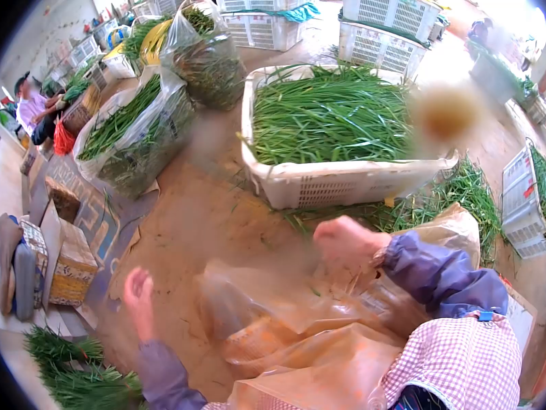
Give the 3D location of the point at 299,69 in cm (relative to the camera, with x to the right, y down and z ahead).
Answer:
(9.0, -48.8, 63.7)

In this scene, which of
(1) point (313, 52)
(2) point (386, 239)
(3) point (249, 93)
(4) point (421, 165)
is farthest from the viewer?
(1) point (313, 52)

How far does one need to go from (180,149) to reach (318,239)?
0.812 meters

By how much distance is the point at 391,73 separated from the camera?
0.630 meters

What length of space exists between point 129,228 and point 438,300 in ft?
3.748

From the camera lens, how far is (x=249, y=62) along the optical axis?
3.618 ft

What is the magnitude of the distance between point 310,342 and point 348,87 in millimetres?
725

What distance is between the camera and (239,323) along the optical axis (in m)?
0.323

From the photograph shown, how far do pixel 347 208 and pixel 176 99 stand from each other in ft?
2.869

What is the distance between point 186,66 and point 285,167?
671 millimetres

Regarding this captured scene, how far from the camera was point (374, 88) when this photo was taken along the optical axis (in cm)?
60.5

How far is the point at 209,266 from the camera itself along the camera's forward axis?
389 mm

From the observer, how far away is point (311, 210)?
0.795 m

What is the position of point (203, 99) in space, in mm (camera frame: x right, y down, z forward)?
(-403, -603, 1046)

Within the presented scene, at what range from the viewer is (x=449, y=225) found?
1.110 ft

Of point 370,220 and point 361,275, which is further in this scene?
point 370,220

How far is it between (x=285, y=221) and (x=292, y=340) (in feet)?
1.572

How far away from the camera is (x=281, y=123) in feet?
2.022

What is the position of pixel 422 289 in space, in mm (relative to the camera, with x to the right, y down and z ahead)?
(249, 143, 265)

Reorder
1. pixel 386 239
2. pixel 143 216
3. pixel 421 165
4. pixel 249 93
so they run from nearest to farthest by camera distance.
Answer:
pixel 386 239
pixel 421 165
pixel 249 93
pixel 143 216

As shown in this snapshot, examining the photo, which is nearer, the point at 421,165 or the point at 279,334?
the point at 279,334

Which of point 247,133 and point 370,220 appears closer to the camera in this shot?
point 247,133

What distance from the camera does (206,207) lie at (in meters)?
0.838
